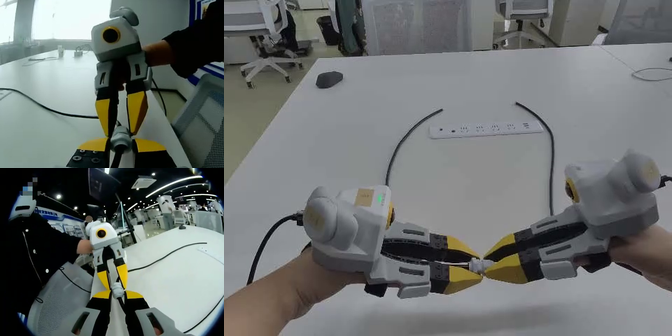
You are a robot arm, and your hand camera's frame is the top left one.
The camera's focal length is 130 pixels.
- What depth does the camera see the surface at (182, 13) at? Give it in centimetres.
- It's roughly 192.6 cm from the lens.
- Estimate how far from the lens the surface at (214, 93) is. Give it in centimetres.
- Maybe 22.2 cm.
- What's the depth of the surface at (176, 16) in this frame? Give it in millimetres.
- I'd estimate 1969 mm.
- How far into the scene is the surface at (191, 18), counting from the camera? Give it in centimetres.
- Around 178.8 cm.
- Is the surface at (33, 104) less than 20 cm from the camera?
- no
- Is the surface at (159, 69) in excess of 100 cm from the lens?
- yes
